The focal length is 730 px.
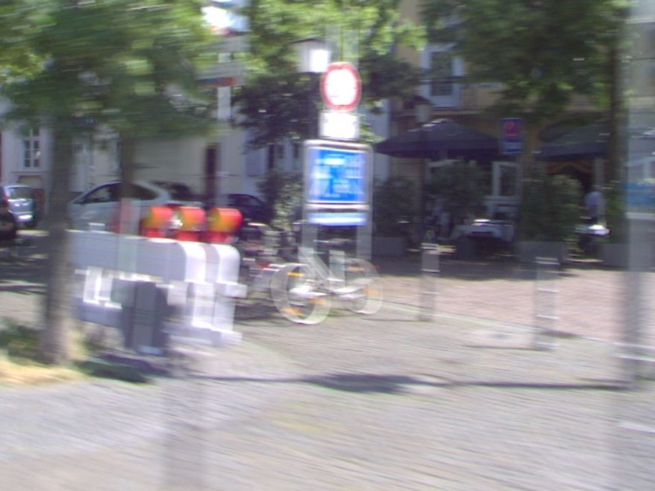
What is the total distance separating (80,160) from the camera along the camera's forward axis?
5.73 m

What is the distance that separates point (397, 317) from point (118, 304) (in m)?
4.15

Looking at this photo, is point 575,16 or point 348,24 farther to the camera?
point 575,16

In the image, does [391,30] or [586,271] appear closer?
[586,271]

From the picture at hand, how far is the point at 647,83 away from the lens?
5.68 m

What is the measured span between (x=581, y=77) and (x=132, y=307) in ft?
39.3

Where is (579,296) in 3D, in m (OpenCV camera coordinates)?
(3.67, 0.70, 11.12)

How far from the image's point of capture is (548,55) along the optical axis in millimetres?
13794

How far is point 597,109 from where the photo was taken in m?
19.3

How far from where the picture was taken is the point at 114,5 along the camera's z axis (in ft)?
20.7

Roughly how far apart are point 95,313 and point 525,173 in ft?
63.9

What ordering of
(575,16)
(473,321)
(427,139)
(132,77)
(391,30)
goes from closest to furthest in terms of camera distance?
(132,77)
(473,321)
(575,16)
(427,139)
(391,30)

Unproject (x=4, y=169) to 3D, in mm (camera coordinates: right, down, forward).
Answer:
(-13658, -3064, 29573)

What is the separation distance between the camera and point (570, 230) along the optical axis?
15939 millimetres

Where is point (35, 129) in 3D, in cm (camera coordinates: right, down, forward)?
(-220, -84, 526)

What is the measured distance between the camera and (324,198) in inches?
353

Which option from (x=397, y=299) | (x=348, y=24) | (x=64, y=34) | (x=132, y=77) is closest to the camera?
(x=64, y=34)

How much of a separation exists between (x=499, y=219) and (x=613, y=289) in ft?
35.8

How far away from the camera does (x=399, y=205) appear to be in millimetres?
17374

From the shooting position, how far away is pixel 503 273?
45.4ft

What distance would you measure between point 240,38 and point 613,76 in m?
8.92

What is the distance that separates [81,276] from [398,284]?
611 cm

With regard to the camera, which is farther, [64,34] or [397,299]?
[397,299]
